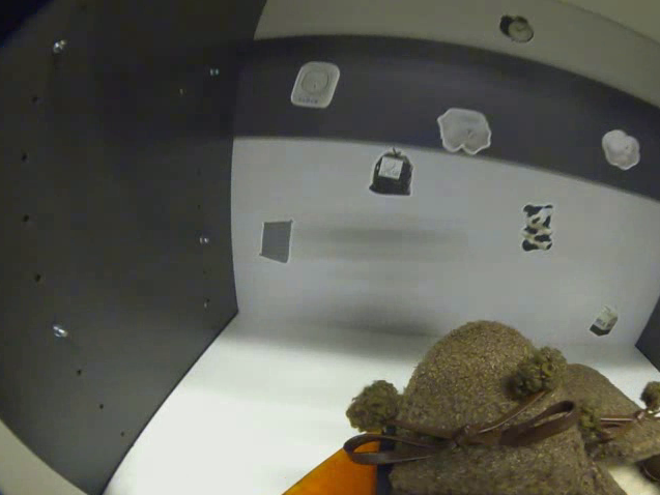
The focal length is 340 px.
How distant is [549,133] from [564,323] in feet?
0.771

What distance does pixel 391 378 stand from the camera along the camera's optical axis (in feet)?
0.855

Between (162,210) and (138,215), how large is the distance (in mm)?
27

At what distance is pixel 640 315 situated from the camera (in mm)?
263

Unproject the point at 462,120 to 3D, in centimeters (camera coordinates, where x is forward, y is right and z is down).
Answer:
(24.6, 10.5, -12.5)

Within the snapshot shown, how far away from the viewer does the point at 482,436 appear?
83 millimetres

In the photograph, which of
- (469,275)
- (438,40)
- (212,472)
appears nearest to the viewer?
(212,472)

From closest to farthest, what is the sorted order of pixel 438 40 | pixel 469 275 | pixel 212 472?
pixel 212 472 < pixel 438 40 < pixel 469 275

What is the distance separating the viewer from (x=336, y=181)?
289 millimetres

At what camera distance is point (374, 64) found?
0.242 meters

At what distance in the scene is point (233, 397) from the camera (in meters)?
0.234

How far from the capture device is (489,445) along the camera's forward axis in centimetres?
8.0

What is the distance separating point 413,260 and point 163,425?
271 millimetres

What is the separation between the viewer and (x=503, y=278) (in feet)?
0.945

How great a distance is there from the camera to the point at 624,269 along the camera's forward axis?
9.93 inches

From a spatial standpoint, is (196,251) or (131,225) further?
(196,251)

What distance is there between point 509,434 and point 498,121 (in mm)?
264

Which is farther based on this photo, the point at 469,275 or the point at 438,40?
the point at 469,275

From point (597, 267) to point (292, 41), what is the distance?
39.1 centimetres

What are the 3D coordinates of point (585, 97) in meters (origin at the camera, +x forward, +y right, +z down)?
(0.205, 0.217, -0.165)

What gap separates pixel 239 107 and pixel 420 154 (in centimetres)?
17.4

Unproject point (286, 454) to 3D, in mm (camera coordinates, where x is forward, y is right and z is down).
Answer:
(182, -38, 154)
